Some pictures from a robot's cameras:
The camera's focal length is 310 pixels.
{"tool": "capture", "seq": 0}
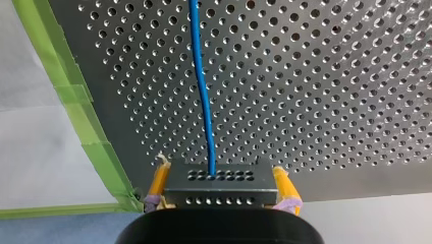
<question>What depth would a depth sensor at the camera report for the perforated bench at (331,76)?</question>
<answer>~0.323 meters</answer>
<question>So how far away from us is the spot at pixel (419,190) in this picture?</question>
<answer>~0.409 meters</answer>
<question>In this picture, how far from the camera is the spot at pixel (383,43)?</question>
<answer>~0.297 meters</answer>
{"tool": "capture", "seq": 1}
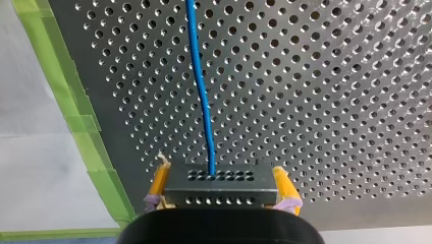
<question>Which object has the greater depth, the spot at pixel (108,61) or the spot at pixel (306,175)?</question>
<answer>The spot at pixel (306,175)</answer>
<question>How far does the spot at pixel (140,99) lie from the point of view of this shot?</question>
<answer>~0.356 meters</answer>
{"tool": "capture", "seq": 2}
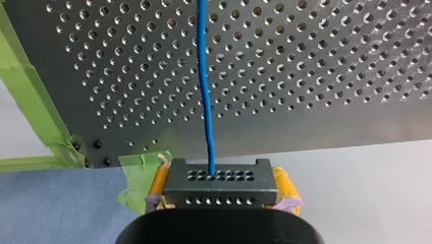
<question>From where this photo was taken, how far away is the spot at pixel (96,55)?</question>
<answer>~0.314 meters</answer>
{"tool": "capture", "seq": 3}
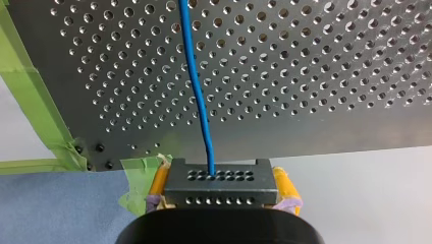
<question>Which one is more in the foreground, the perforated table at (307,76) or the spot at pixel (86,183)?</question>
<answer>The perforated table at (307,76)</answer>
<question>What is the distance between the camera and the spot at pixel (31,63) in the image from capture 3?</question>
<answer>~0.309 meters</answer>
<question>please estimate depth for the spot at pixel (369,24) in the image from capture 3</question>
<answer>~0.283 meters</answer>
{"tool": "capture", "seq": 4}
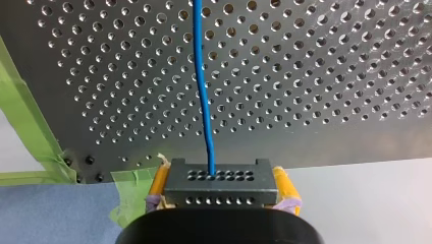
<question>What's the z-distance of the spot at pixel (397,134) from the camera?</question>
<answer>~0.341 meters</answer>
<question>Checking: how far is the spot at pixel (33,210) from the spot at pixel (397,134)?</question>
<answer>~0.544 meters</answer>
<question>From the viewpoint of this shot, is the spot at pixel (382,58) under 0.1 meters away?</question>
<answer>No</answer>
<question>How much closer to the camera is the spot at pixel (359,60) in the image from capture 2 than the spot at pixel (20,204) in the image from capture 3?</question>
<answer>0.204 meters</answer>
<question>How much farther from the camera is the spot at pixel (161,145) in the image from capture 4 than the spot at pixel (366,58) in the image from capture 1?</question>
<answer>0.059 meters</answer>
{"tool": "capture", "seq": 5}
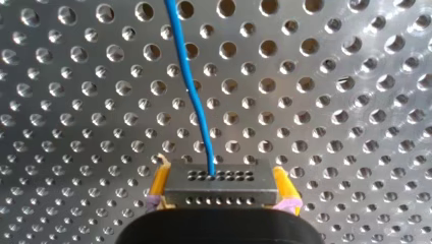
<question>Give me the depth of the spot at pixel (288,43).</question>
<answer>~0.151 meters</answer>
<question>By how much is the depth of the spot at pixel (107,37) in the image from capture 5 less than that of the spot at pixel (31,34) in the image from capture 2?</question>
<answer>0.135 meters</answer>
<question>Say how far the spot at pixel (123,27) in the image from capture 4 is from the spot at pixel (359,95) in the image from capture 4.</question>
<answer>~0.240 meters</answer>
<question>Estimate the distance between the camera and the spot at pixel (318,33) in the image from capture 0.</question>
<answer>~0.301 meters</answer>
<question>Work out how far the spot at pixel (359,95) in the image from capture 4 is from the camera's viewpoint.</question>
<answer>~0.316 meters</answer>
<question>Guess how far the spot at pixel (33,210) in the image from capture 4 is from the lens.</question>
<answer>~0.507 meters</answer>
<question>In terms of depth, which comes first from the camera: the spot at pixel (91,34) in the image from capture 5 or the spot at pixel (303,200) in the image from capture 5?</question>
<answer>The spot at pixel (91,34) in the image from capture 5</answer>
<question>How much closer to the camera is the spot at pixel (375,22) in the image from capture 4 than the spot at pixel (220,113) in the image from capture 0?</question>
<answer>0.102 meters</answer>
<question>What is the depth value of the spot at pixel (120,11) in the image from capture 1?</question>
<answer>~0.302 meters</answer>
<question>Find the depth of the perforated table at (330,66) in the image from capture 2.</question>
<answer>~0.312 meters</answer>
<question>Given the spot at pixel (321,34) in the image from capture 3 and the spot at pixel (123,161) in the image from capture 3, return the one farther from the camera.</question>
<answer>The spot at pixel (123,161) in the image from capture 3</answer>
